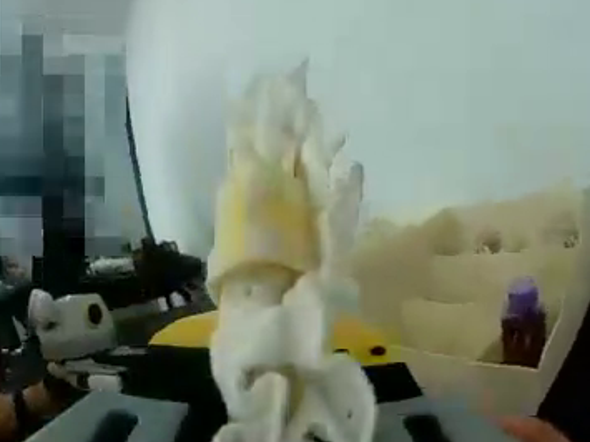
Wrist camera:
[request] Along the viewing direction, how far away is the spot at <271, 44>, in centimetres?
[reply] That's 72.1 cm.
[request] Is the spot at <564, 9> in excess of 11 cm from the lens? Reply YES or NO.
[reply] YES
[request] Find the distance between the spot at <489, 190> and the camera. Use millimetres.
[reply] Close to 421 mm.
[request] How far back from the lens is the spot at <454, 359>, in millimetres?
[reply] It's about 275 mm away.
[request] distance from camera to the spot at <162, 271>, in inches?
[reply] Approximately 58.5 in.
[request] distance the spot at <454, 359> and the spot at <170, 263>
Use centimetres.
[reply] Close to 146.8 cm.
